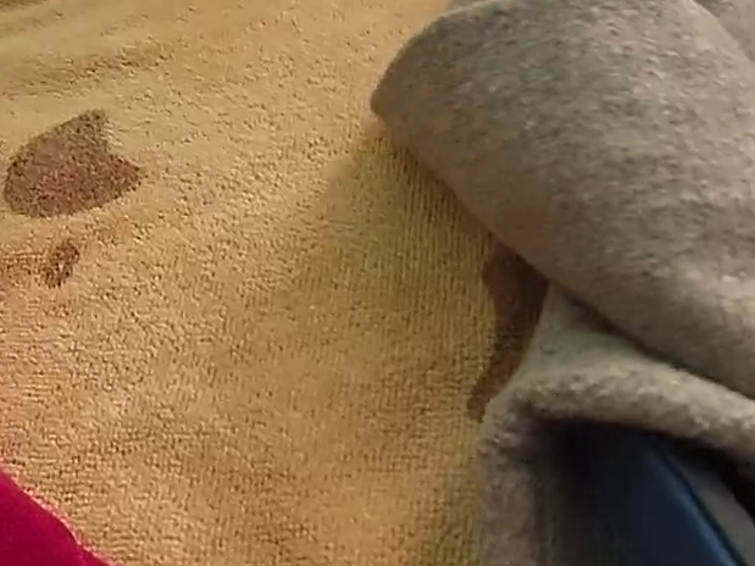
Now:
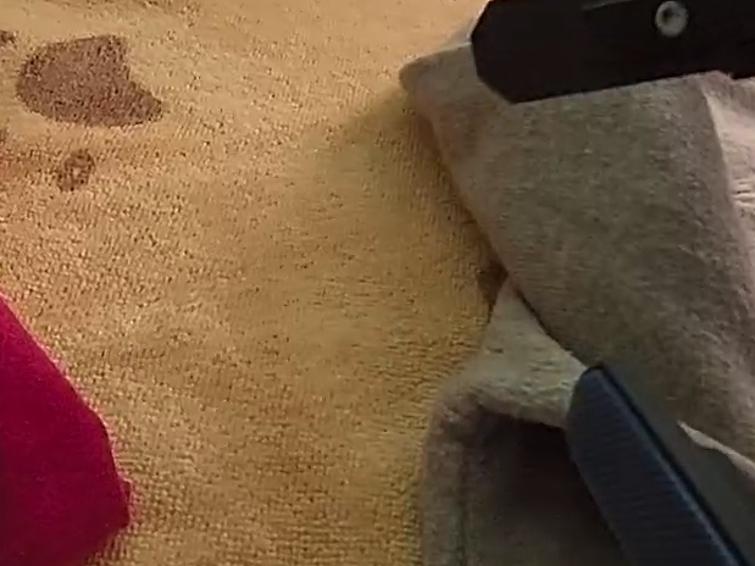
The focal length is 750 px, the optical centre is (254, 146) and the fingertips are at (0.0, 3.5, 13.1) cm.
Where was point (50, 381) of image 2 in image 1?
[8, 490]
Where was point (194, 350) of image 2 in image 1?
[178, 425]
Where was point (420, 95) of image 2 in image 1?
[402, 77]
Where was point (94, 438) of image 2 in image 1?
[59, 540]
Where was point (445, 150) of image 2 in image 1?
[425, 138]
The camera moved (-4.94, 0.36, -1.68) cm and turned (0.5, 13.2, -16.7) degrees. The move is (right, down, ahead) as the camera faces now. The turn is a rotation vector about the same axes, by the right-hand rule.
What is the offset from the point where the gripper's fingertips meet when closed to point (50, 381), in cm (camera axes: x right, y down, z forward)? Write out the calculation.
Same point in image 1: (8, 490)
Lens distortion: too large to triangulate
Depth by eye ≈ 11.4 cm
Right of the camera ≈ -3.3 cm
Down from the camera ≈ 3.8 cm
From the fingertips = (right, down, depth) - fingertips = (-3.3, 3.8, 11.4) - (0.0, 3.5, 13.1) = (-3.3, 0.3, -1.7) cm
Is that point where the fingertips would close? maybe
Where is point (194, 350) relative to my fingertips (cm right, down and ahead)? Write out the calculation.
Same point in image 1: (178, 425)
Lens distortion: large, but it has little effect on this depth
Corrected for the turn = (178, 425) rotated by (-0.5, -13.2, 16.7) degrees = (-88, 389)
Parallax in x = -88 - 194 = -282 px
Pixels from centre = -88 - 254 = -342 px
Depth = (focal length · move right - pixels from centre · move ahead) / parallax = (750 · (-4.94) - (-342) · (-1.68)) / (-282) = (-3705 - 574.56) / (-282) = -4279.56 / (-282) = 15.2 cm
Right of the camera = (x - centre x) · depth / focal length = (194 - 254) · 15.2 / 750 = -1.2 cm
Down from the camera = (y - centre y) · depth / focal length = (350 - 146) · 15.2 / 750 = 4.1 cm
From the fingertips = (right, down, depth) - fingertips = (-1.2, 4.1, 15.2) - (0.0, 3.5, 13.1) = (-1.2, 0.6, 2.1) cm
Is that point where the fingertips would close? no
